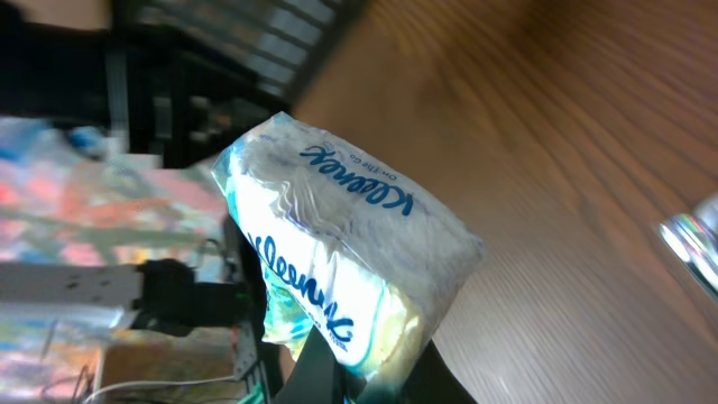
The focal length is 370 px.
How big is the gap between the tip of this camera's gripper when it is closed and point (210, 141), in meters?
0.17

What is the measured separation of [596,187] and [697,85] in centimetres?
7.6

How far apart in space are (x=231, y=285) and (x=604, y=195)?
0.47m

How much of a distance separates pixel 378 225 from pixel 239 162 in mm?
39

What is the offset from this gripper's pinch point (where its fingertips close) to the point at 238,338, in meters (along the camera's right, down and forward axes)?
(-0.163, 0.157, 0.410)

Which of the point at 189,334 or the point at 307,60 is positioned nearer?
the point at 189,334

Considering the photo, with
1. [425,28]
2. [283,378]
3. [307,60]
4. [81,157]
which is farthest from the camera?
[81,157]

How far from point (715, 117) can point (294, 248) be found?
254mm

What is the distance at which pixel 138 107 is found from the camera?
204 millimetres

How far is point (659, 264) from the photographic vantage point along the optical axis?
204 millimetres

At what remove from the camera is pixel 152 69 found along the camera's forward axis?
20.3 cm

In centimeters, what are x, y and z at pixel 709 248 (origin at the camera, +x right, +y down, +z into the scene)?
(18.4, 2.5, 18.7)

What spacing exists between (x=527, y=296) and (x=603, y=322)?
0.154 feet

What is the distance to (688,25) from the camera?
220mm

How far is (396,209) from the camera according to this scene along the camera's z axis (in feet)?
0.25

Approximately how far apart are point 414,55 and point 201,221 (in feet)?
3.13

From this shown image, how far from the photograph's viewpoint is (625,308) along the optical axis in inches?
8.31

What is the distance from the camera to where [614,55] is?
0.811 ft

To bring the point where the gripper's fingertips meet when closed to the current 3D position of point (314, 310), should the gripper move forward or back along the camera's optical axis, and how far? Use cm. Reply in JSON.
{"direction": "back", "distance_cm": 2.4}

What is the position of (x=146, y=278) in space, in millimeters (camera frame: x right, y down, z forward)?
(-258, 97, 446)

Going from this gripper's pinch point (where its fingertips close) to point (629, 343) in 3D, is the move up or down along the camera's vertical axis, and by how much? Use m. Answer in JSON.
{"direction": "down", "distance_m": 0.047}

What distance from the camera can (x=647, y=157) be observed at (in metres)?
0.22

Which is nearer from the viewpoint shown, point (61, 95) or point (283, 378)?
point (61, 95)

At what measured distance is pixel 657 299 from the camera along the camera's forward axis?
0.20 metres

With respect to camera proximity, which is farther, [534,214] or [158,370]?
[158,370]

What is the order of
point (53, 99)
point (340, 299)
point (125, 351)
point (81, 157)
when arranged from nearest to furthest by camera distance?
point (340, 299)
point (53, 99)
point (81, 157)
point (125, 351)

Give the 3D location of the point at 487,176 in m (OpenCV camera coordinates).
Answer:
(0.109, -0.020, 0.301)
